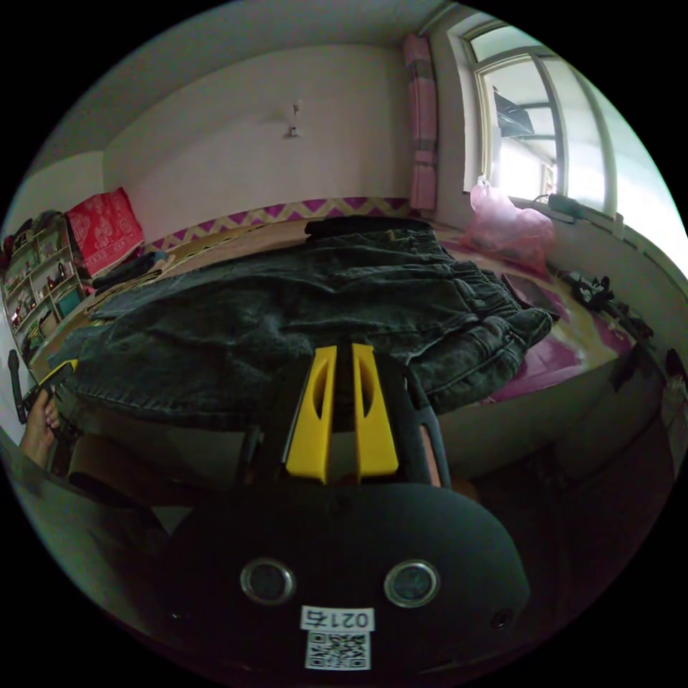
Q1. How far is the surface at x=412, y=291 from where the picture was taken?
A1. ~0.304 m

Q2. Please report the distance between the lens and the surface at x=255, y=337.
A2. ~0.246 m

Q3. How far from the camera would you say the surface at x=302, y=321 is?
A3. ~0.281 m

Q4. Find the distance between the surface at x=504, y=400 and the camera.
A4. ~0.197 m

Q5. How far into the scene is the surface at x=390, y=210, counting from the camera?
A5. ~1.793 m

Q6. Can you tell how far the surface at x=454, y=195 is from the camera?
A6. ~1.214 m

